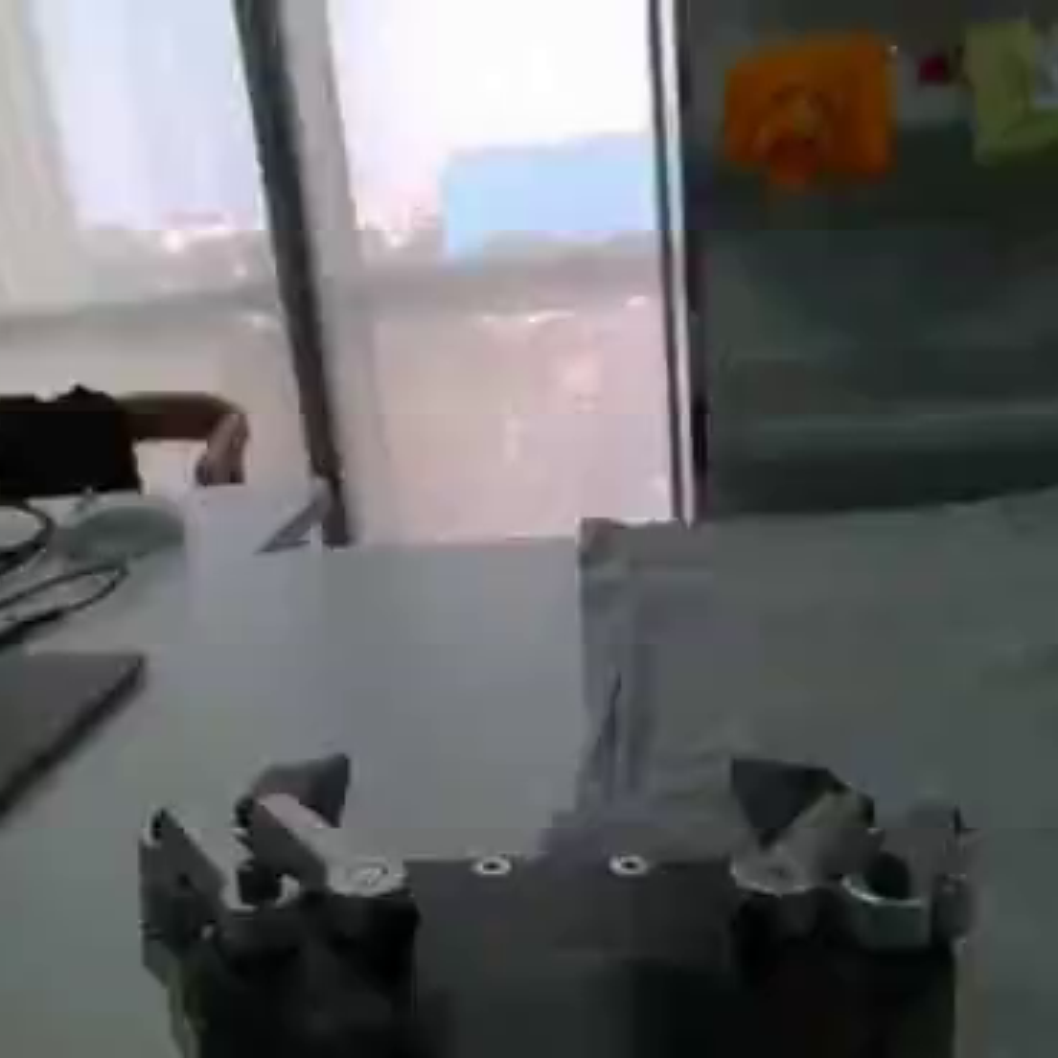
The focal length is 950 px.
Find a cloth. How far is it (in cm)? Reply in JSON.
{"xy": [812, 87], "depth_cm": 103.2}
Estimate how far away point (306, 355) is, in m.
1.852
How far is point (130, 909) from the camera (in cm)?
33.8
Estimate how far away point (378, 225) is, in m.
1.759
